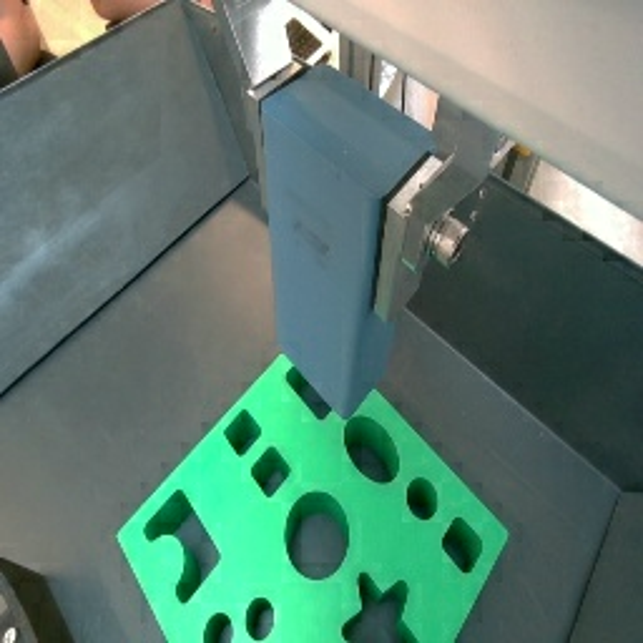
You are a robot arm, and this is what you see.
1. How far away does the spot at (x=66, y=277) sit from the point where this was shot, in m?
0.469m.
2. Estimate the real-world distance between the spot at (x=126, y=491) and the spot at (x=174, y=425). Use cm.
6.4cm.
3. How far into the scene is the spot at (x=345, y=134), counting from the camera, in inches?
4.8in.
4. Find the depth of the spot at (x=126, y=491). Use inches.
15.2in.
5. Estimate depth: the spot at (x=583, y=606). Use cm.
32.6cm.
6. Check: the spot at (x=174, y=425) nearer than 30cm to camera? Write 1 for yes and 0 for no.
0
